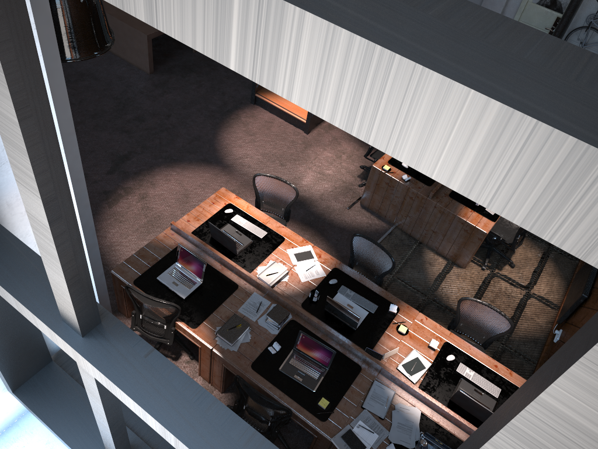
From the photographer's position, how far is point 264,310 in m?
5.23

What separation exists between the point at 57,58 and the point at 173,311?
11.9 feet

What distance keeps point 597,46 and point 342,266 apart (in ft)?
25.8

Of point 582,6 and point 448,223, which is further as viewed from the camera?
point 582,6

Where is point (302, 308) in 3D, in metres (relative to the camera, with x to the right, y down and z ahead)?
(0.03, 0.85, 5.20)

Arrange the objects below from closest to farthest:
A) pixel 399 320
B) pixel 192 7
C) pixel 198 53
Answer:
1. pixel 192 7
2. pixel 399 320
3. pixel 198 53

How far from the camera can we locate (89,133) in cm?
774

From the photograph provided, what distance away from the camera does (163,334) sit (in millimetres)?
5164

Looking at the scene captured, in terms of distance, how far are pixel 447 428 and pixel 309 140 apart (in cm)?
509

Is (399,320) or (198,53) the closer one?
(399,320)

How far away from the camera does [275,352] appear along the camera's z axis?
16.1 feet

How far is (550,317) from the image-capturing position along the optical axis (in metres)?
6.69

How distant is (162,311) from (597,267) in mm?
5080

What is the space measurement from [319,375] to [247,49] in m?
4.74

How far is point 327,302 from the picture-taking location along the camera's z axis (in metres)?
5.16

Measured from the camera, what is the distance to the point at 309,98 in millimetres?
321

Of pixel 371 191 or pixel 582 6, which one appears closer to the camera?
pixel 371 191

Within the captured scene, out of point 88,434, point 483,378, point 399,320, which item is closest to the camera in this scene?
point 88,434

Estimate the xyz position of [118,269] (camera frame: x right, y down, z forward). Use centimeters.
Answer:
(-184, 46, 530)

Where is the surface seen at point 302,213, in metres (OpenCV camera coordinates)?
(0.05, -0.15, 7.28)

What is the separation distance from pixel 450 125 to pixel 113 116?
8.53 metres

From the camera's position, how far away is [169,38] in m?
9.90

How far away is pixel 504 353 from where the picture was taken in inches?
244
